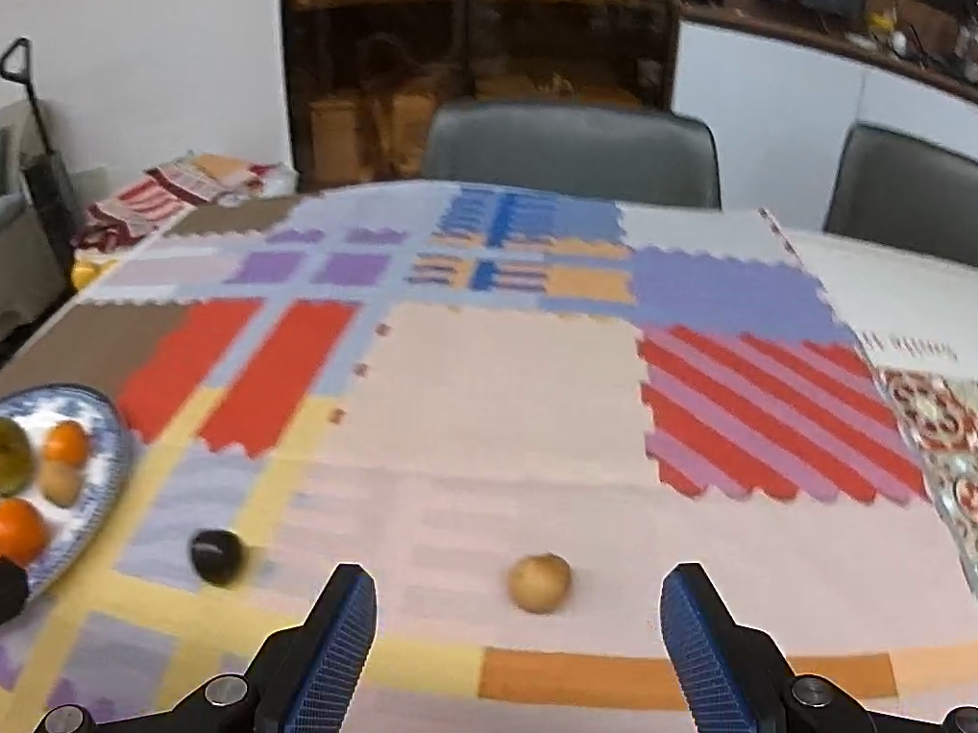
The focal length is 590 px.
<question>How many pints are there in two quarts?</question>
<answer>4 pints</answer>
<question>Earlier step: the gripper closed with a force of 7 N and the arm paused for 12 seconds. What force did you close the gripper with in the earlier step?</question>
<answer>7 N</answer>
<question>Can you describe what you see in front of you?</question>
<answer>My gripper is over a table with a colourful patterned cloth, with a small tan round item and a dark round one on it, a blue-and-white plate of fruit at the left, and dark chairs behind.</answer>
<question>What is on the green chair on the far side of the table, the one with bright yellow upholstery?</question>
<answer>The chairs there are dark grey, not yellow.</answer>
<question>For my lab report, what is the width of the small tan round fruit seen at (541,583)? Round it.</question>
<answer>0.03 m.</answer>
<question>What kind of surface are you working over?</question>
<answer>A table with a colourful patchwork-patterned tablecloth.</answer>
